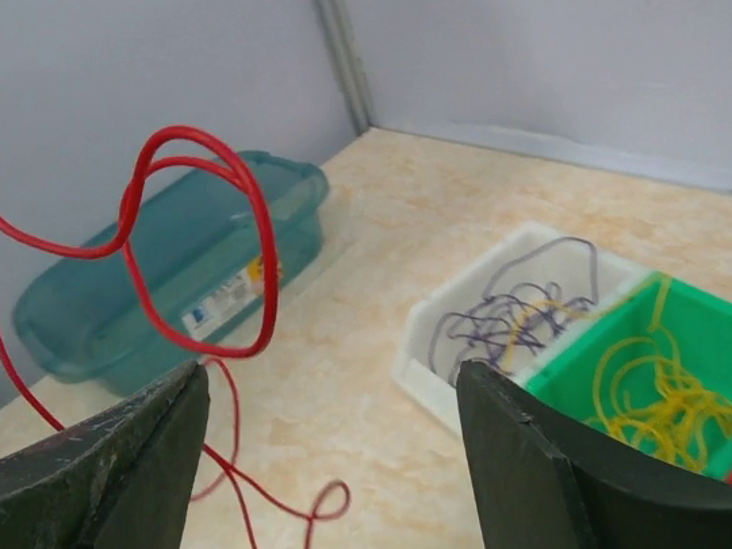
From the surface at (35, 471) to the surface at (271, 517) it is 41.7 cm.
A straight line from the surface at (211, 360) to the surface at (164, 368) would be 4.9 cm long.
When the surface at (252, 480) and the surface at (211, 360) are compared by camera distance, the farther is the surface at (211, 360).
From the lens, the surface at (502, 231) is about 64.7 cm away.
